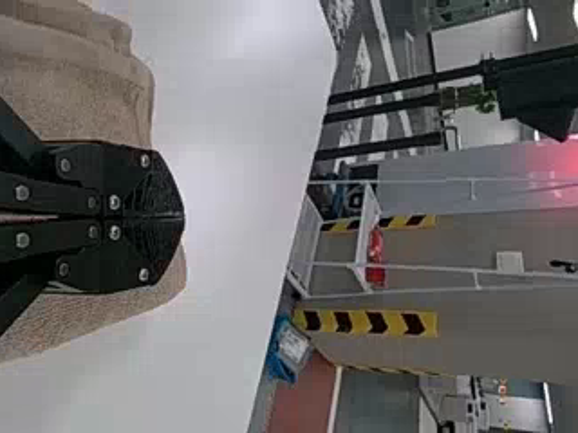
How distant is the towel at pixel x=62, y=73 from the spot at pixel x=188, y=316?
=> Approx. 0.21 metres
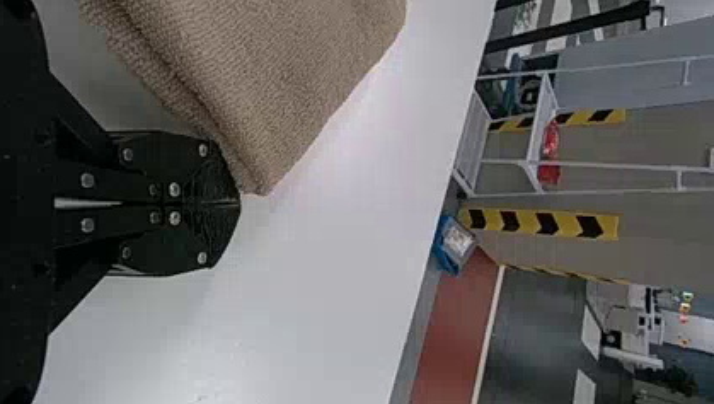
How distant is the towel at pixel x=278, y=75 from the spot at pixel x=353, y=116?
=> Approx. 0.10 metres
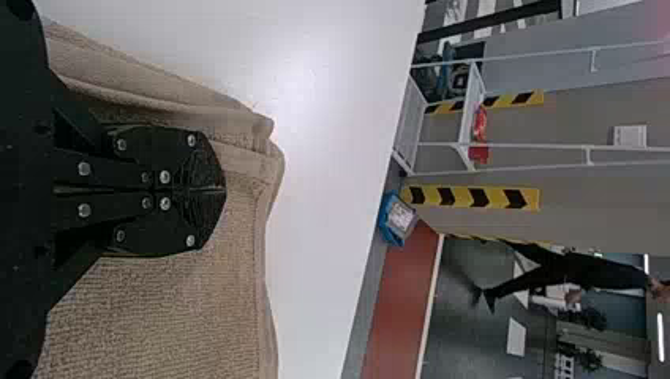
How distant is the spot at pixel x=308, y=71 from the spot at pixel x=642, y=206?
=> Approx. 1.83 metres
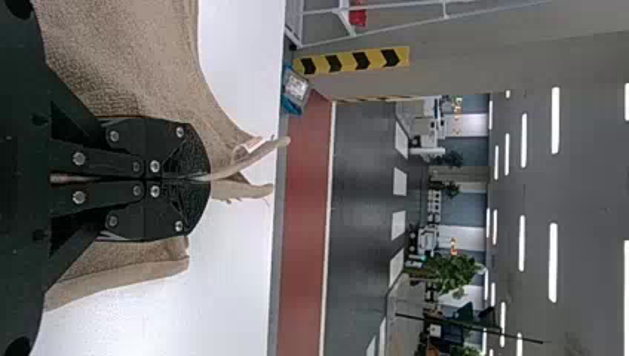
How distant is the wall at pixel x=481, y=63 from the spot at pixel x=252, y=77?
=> Approx. 1.94 metres
